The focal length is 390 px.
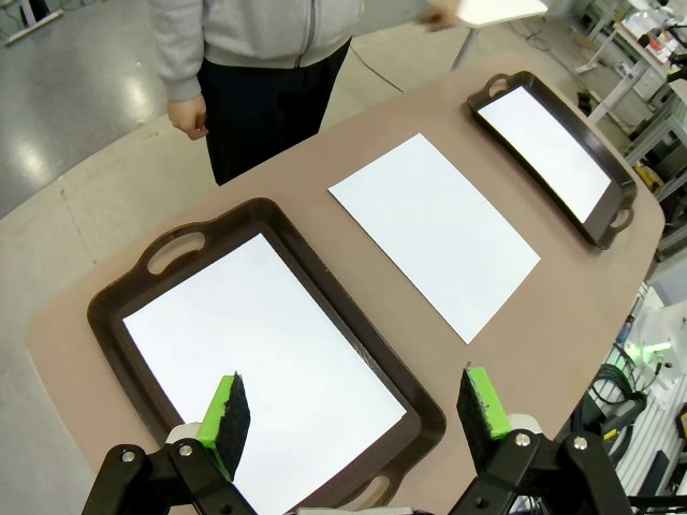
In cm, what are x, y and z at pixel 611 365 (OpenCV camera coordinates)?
(58.9, 23.1, 68.8)

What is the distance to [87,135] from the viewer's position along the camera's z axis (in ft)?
4.914

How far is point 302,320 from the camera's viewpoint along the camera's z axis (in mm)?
472

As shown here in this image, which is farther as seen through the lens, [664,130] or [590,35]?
[590,35]

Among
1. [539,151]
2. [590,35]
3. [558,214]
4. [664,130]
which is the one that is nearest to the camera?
[558,214]

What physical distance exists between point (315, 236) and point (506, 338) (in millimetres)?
311

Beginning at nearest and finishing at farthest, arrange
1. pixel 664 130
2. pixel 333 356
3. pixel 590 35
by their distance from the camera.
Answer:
pixel 333 356, pixel 664 130, pixel 590 35

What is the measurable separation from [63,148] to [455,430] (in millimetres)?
1927

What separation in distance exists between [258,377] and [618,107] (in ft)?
11.659

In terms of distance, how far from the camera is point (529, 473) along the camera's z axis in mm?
86

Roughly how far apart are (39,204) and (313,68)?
56.32 inches

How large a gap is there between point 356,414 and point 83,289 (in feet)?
1.276

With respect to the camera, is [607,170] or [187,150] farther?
[187,150]

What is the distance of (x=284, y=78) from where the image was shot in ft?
2.157

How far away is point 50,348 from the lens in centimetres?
39.4

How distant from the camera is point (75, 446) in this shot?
3.298ft

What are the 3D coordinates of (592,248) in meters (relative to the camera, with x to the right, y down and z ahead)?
(0.468, -0.023, 0.627)

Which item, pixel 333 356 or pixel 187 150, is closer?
pixel 333 356

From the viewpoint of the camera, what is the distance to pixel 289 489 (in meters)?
0.387

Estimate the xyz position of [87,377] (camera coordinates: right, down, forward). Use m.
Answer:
(-0.318, 0.145, 0.394)

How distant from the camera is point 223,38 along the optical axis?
535mm

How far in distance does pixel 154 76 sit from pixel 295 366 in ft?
6.325

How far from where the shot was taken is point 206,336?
440 millimetres
